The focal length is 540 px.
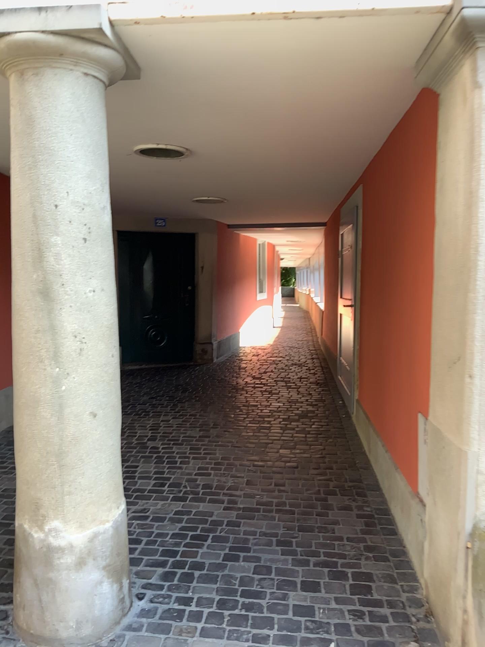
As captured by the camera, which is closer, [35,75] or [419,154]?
[35,75]

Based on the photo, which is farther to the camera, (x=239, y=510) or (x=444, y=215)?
(x=239, y=510)

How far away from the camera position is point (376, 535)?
9.02ft

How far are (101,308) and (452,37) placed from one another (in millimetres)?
1543

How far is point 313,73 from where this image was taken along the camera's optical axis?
2.25m

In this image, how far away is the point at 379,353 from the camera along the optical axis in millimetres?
3680

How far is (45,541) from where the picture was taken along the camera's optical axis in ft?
6.43

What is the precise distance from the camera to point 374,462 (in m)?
3.63

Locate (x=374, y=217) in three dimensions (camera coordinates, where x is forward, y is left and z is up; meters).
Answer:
(3.84, -0.93, 0.75)

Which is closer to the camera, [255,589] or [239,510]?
[255,589]

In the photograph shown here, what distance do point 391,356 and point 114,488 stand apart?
6.10ft

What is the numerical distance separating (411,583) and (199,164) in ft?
10.1

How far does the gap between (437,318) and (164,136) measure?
79.9 inches

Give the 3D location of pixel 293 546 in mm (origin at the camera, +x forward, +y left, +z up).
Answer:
(2658, -245, -1112)

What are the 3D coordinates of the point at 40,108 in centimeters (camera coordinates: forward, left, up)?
(185, 70, 74)

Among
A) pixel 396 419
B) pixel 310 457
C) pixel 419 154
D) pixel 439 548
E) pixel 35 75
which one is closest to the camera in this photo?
pixel 35 75

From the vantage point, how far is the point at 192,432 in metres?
4.42

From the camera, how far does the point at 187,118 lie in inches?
113

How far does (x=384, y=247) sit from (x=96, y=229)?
215cm

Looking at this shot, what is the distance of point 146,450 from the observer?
3996 mm

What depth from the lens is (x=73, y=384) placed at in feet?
6.36

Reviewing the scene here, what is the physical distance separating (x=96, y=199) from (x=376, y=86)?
4.43ft

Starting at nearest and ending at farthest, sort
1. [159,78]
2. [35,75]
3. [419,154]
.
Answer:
[35,75]
[159,78]
[419,154]
